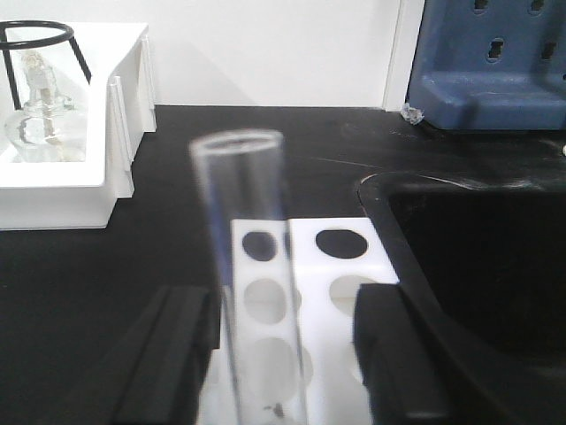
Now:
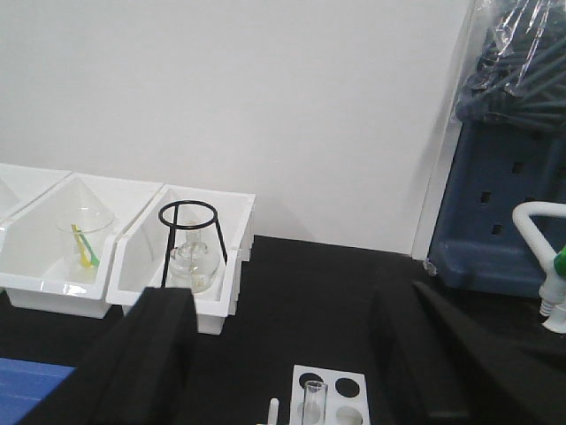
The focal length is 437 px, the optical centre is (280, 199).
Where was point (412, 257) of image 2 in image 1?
[385, 109]
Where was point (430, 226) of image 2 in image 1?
[406, 58]
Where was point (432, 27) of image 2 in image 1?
out of view
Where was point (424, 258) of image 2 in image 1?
[401, 107]
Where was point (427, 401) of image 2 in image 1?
on the gripper
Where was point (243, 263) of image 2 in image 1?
[147, 136]
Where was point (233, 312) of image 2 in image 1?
[127, 194]
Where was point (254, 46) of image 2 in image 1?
out of view
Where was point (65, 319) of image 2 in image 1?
out of view
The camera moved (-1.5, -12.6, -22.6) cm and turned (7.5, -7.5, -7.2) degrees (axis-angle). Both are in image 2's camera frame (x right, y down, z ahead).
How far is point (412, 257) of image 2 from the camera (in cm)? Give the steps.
Same point in image 1: (385, 109)
Lens distortion: small
Without the rotation = (385, 109) rotated by (-7.5, 7.5, 7.2) degrees = (453, 183)
Shift in y = 183 - 257 = -74 px
Pixels from centre = 183 - 199 = -16 px
Depth = (focal length × move down - pixels from centre × move ahead) / shift = (437 × (-12.6) - (-16) × (-22.6)) / (-74) = (-5506.2 - 361.6) / (-74) = -5867.8 / (-74) = 79.3 cm
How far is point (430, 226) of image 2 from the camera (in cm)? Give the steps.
Same point in image 1: (406, 58)
Lens distortion: small
Without the rotation = (406, 58) rotated by (-7.5, 7.5, 7.2) degrees = (479, 134)
Shift in y = 134 - 226 = -92 px
Pixels from centre = 134 - 199 = -65 px
Depth = (focal length × move down - pixels from centre × move ahead) / shift = (437 × (-12.6) - (-65) × (-22.6)) / (-92) = (-5506.2 - 1469) / (-92) = -6975.2 / (-92) = 75.8 cm
